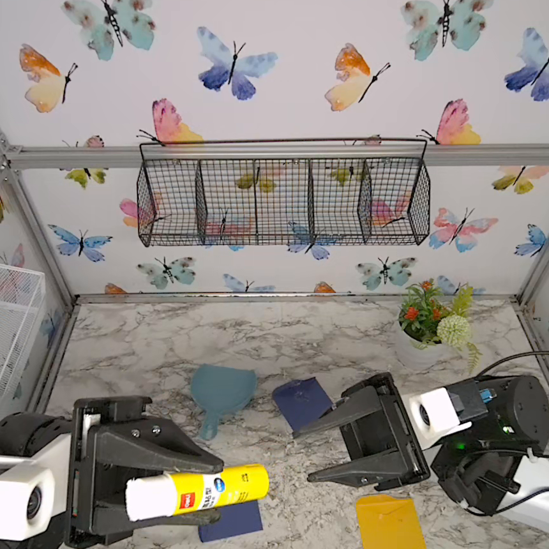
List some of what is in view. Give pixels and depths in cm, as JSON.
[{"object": "yellow envelope", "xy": [392, 534], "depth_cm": 86.6}, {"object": "artificial flowers in white pot", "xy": [428, 317], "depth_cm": 99.1}]
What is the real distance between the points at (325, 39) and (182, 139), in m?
0.321
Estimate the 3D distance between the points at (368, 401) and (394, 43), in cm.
70.8
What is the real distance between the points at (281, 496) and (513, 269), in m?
0.802
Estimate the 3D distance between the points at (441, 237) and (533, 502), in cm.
80.6
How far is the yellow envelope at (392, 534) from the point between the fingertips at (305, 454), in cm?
55.9
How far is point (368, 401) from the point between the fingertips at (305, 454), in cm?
7.3
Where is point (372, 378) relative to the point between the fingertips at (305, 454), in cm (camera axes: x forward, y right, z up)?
4.5, 6.5, 6.1
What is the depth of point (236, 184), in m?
0.983
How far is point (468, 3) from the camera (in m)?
0.780
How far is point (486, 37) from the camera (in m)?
0.815
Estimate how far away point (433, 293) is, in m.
1.001
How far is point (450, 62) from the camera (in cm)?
84.8
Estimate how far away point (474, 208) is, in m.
1.081
